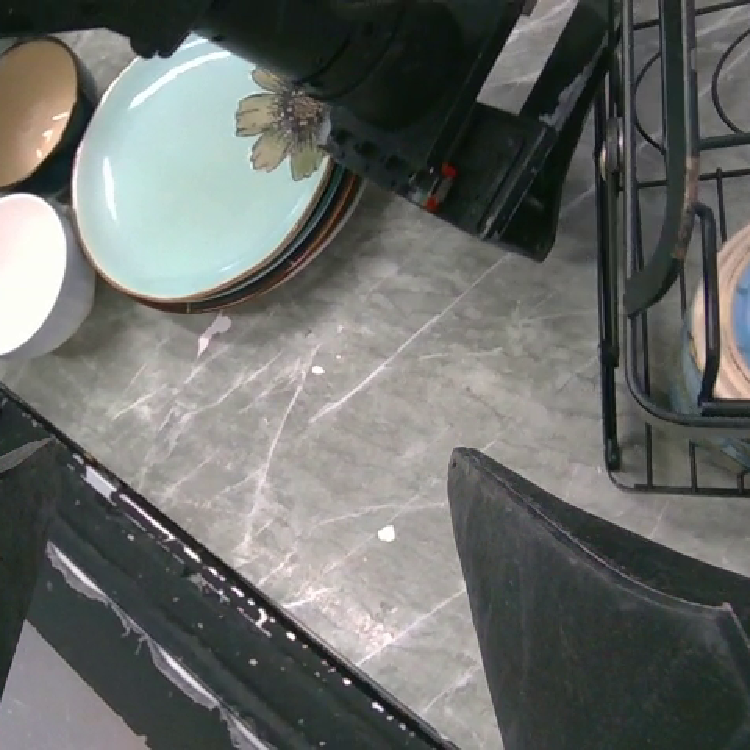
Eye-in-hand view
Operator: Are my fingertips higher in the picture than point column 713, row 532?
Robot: yes
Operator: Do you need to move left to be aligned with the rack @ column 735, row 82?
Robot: no
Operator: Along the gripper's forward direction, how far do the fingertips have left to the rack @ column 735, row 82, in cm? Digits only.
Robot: 25.5
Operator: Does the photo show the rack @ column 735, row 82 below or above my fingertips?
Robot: above
